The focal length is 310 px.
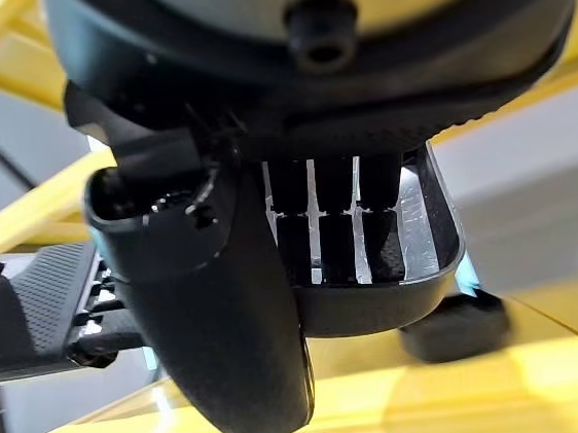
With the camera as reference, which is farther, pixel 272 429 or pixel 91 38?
pixel 272 429

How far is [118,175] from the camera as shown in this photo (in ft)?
0.212

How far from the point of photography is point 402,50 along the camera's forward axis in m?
0.054

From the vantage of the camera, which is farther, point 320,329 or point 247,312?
point 320,329

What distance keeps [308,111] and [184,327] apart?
54mm

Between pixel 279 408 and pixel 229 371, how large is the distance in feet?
0.071

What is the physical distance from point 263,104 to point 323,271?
7.7 cm

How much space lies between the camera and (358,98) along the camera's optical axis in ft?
0.203

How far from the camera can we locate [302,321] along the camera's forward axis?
110 mm

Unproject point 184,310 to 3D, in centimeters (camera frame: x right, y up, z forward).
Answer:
(-2.3, -2.1, 6.7)

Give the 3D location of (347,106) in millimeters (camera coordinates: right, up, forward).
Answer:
(12, 22, 64)

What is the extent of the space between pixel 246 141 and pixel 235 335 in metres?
0.045

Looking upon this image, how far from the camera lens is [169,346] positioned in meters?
0.072

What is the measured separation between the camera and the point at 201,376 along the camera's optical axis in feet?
0.252

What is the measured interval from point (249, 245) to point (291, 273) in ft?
0.198

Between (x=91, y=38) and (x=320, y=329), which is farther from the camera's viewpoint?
(x=320, y=329)

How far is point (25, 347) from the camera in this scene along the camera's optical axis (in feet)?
0.568

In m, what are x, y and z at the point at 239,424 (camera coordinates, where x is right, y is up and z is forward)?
(-0.014, -0.060, 0.085)

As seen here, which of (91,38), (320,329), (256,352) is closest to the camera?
(91,38)

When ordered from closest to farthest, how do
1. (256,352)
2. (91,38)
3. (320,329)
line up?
(91,38) → (256,352) → (320,329)

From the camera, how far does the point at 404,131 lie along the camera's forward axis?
0.072 metres

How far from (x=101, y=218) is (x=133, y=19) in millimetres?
36

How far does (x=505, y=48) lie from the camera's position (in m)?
0.054
